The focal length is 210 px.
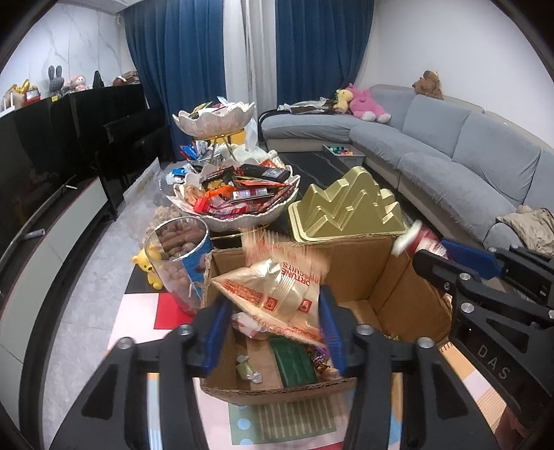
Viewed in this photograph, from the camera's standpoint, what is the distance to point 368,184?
29.4 centimetres

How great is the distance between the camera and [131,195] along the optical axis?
1.140ft

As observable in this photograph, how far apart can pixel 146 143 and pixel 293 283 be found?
6.446ft

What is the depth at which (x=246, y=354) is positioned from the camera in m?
0.26

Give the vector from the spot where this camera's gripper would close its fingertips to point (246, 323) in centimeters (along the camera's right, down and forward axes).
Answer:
(-3.7, 8.1, 13.1)

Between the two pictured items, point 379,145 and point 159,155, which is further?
point 159,155

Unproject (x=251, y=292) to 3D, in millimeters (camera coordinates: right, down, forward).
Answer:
(-10, 25, 92)

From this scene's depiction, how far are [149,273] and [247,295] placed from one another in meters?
0.36

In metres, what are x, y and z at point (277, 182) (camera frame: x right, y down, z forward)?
(0.006, -0.111, 0.434)

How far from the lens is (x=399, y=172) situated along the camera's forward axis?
111.9cm

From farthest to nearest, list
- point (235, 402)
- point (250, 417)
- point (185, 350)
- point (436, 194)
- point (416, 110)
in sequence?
1. point (416, 110)
2. point (436, 194)
3. point (250, 417)
4. point (235, 402)
5. point (185, 350)

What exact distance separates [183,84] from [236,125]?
211.4 centimetres

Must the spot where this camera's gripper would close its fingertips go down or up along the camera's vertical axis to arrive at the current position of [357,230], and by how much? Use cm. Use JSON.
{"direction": "up", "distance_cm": 4.2}

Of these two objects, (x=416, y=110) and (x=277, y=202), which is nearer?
(x=277, y=202)

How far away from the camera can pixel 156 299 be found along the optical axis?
34.7 centimetres

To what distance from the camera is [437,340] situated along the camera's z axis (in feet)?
0.52

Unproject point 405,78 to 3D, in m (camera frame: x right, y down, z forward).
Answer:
(1.467, -1.769, 1.555)

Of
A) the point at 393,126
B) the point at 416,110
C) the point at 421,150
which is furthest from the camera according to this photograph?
the point at 393,126

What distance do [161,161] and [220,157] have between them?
1.63m

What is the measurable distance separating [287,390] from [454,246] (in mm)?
155

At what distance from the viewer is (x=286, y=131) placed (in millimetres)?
1614

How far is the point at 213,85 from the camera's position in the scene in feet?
5.91

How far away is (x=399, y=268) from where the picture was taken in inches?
9.45

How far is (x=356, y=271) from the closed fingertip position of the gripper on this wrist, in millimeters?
183

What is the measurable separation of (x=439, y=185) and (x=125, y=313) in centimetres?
122.2

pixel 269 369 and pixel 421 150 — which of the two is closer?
pixel 269 369

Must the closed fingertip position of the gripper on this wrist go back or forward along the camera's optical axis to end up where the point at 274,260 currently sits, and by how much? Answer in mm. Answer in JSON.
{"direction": "back", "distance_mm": 32}
